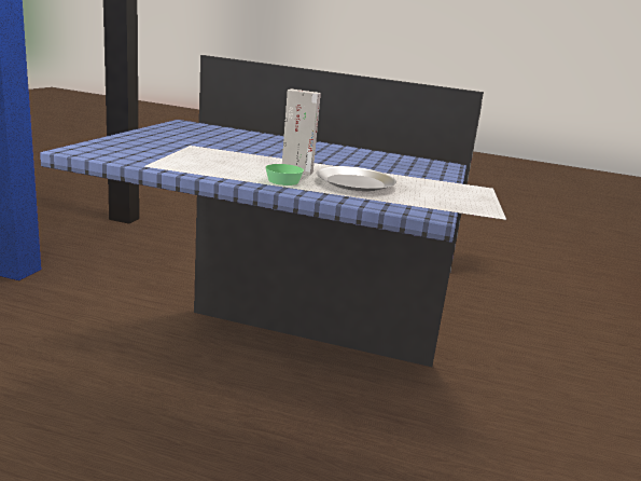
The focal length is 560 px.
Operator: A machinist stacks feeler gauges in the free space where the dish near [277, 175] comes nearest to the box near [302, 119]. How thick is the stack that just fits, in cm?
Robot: ~4 cm
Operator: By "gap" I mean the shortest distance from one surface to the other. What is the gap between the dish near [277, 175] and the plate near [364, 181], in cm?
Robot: ~3 cm
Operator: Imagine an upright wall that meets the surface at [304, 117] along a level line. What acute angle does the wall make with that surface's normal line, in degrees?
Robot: ~90 deg
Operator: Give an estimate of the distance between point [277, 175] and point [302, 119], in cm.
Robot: ~14 cm
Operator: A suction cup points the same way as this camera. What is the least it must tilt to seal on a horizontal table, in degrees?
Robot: ~69 deg
